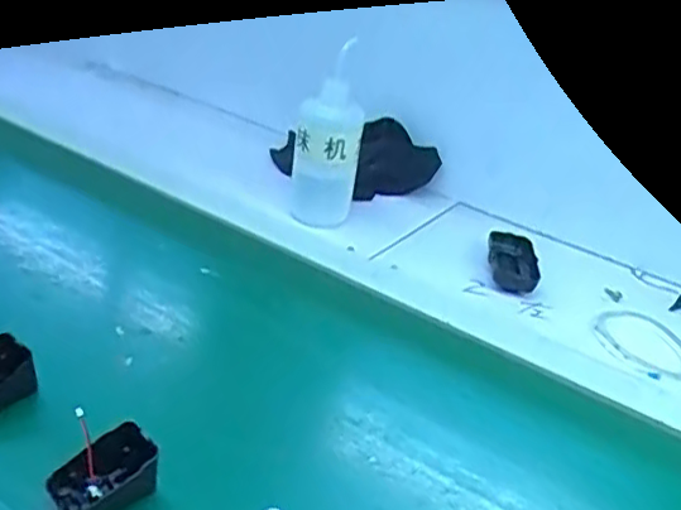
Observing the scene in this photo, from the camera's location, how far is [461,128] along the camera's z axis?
100.3 centimetres

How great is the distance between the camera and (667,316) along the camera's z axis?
0.821m

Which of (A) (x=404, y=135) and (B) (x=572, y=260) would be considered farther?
(A) (x=404, y=135)

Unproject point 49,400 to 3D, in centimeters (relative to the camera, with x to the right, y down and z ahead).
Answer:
(-23.6, 11.9, 59.0)

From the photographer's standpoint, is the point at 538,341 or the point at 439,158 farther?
the point at 439,158

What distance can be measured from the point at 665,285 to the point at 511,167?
0.821ft

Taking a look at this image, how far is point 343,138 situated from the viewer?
883 millimetres

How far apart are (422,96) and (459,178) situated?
0.415 ft

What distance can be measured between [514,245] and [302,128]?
0.988 feet

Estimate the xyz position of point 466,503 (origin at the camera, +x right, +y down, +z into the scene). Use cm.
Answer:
(9.5, 18.6, 54.3)

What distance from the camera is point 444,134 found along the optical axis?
1029mm

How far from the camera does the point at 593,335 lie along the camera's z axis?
76.3 cm

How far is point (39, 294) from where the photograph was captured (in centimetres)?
69.1

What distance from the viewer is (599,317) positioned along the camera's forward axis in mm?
798

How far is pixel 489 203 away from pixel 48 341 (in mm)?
617

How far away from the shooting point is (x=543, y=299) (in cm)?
82.1

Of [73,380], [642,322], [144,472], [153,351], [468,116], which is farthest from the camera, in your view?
[468,116]

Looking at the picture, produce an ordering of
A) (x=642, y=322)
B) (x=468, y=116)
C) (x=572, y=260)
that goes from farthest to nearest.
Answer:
(x=468, y=116) → (x=572, y=260) → (x=642, y=322)

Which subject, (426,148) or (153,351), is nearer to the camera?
(153,351)

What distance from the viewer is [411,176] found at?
1.040 metres

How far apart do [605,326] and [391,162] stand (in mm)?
373

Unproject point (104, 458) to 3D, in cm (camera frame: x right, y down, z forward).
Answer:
(-16.2, 14.0, 49.7)

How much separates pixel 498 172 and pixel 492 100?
9.9cm
